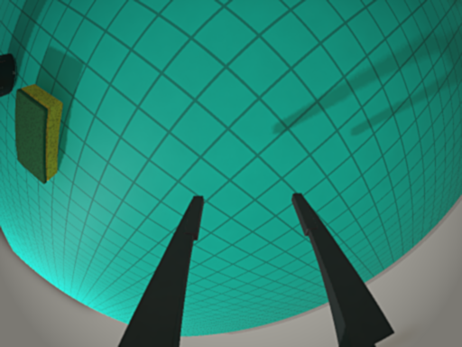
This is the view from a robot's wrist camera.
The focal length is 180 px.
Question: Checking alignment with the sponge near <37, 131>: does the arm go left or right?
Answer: left

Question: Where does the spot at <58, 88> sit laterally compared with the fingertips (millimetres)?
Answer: left: 176 millimetres

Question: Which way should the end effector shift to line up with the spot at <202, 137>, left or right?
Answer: left

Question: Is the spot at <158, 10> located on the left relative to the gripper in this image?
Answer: yes

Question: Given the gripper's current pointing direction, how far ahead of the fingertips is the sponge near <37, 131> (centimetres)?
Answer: ~0.8 centimetres

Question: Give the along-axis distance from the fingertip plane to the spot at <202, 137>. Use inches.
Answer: ~1.5 inches

